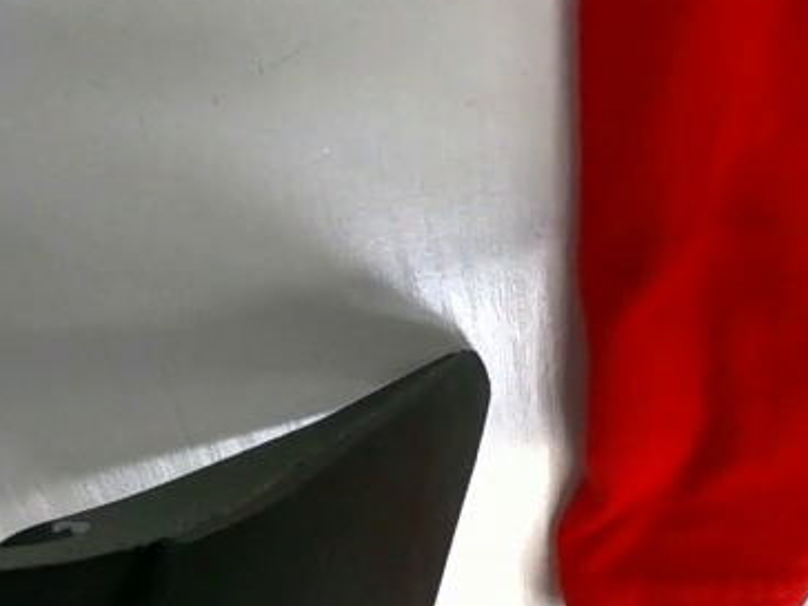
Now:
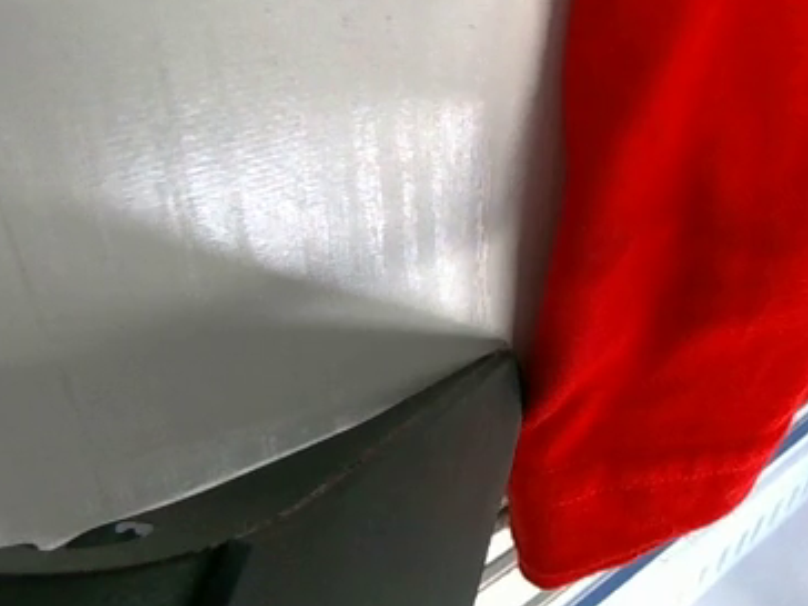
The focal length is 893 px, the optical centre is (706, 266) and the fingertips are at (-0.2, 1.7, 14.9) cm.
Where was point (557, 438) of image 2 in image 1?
[599, 550]
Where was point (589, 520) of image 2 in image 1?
out of view
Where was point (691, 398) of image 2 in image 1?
[719, 528]
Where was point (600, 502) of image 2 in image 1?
out of view
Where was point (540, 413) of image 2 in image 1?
[582, 526]
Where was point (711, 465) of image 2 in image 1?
[743, 589]
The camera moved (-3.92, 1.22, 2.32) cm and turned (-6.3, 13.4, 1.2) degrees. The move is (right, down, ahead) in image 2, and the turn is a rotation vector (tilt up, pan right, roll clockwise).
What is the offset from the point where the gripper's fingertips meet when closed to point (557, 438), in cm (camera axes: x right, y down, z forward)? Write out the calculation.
Match in image 1: (599, 550)
Lens distortion: small
With the camera's turn undone = (599, 550) rotated by (6.3, -13.4, -1.2) degrees = (389, 462)
Shift in x = 389 - 557 = -168 px
Pixels from centre = 389 - 706 = -317 px
Depth = (focal length * move right - pixels from centre * move ahead) / shift = (893 * (-3.92) - (-317) * 2.32) / (-168) = (-3500.56 - (-735.44)) / (-168) = -2765.12 / (-168) = 16.5 cm
Right of the camera = (x - centre x) * depth / focal length = (557 - 706) * 16.5 / 893 = -2.8 cm
Down from the camera = (y - centre y) * depth / focal length = (438 - 266) * 16.5 / 893 = 3.2 cm
From the fingertips = (right, down, depth) - fingertips = (-2.8, 3.2, 16.5) - (-0.2, 1.7, 14.9) = (-2.6, 1.5, 1.6) cm
Would the fingertips close on that exact spot? no
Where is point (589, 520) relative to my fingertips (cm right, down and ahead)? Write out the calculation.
Match in image 1: out of view, so can't triangulate
Estimated depth ~ 17.4 cm
Right of the camera = (x - centre x) * depth / focal length = (589 - 706) * 17.4 / 893 = -2.3 cm
Down from the camera = (y - centre y) * depth / focal length = (520 - 266) * 17.4 / 893 = 4.9 cm
From the fingertips = (right, down, depth) - fingertips = (-2.3, 4.9, 17.4) - (-0.2, 1.7, 14.9) = (-2.1, 3.2, 2.5) cm
Would the fingertips close on that exact spot? no
